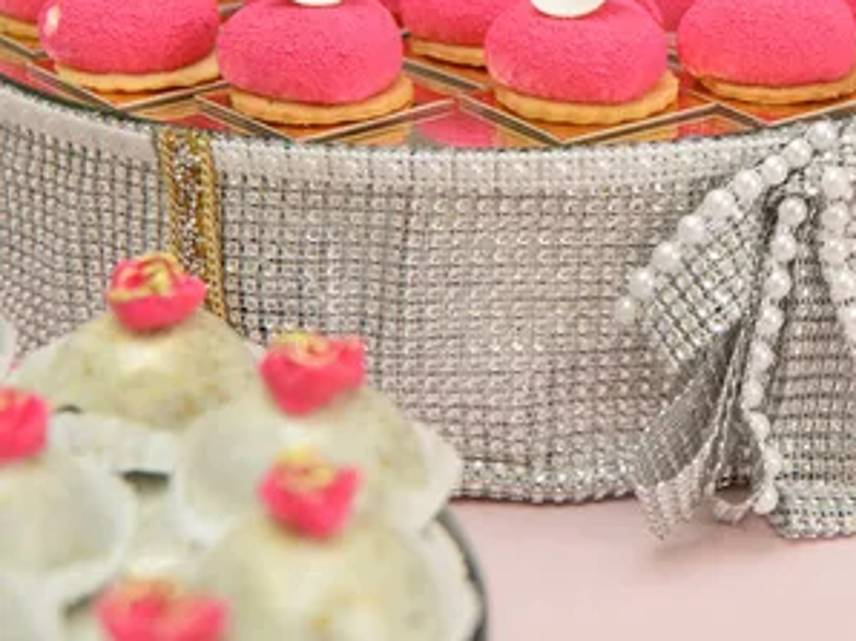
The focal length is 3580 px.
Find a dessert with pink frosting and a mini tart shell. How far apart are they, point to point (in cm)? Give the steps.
Dessert with pink frosting: pixel (581, 58), depth ≈ 89.5 cm
Mini tart shell: pixel (323, 113), depth ≈ 89.6 cm
Offset in the image plane ≈ 6.6 cm
Depth offset = 89.6 - 89.5 = 0.1 cm
Straight-line distance = sqrt(offset in the image plane^2 + depth offset^2) = sqrt(6.6^2 + 0.1^2) = 6.6 cm
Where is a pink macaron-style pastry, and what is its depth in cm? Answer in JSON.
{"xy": [314, 56], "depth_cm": 89.1}
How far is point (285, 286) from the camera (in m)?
0.898
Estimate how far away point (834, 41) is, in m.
0.922
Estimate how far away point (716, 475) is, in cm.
91.0
